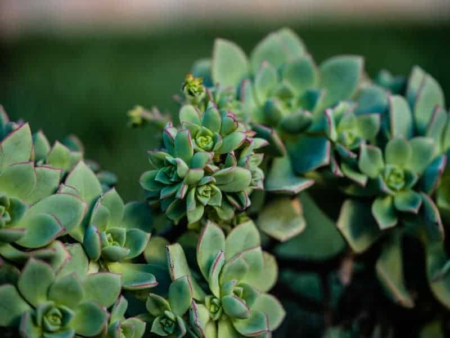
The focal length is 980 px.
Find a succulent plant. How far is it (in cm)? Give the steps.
Pixel: (204, 165)
Endpoints: (161, 208), (242, 125)
Size in pixels = √((242 − 161)² + (208 − 125)²) = 116 px
True size ≈ 7.0 cm
Depth = focal length × true size ÷ size in pixels = 980 × 7.0 ÷ 116 = 59.1 cm
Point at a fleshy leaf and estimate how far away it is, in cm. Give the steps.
Pixel: (282, 218)
Endpoints: (257, 223), (302, 214)
Size in pixels = √((302 − 257)² + (223 − 214)²) = 46 px
True size ≈ 3.1 cm
Depth = focal length × true size ÷ size in pixels = 980 × 3.1 ÷ 46 = 66.0 cm
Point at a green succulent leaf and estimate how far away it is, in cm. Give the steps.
Pixel: (394, 272)
Endpoints: (387, 242), (403, 306)
Size in pixels = √((403 − 387)² + (306 − 242)²) = 66 px
True size ≈ 4.7 cm
Depth = focal length × true size ÷ size in pixels = 980 × 4.7 ÷ 66 = 69.8 cm
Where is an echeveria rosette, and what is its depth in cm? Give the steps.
Pixel: (284, 89)
Endpoints: (203, 60), (328, 107)
Size in pixels = √((328 − 203)² + (107 − 60)²) = 134 px
True size ≈ 9.7 cm
Depth = focal length × true size ÷ size in pixels = 980 × 9.7 ÷ 134 = 70.9 cm
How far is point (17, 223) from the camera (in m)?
0.572
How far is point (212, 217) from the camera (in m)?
0.632
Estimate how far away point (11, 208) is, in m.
0.574
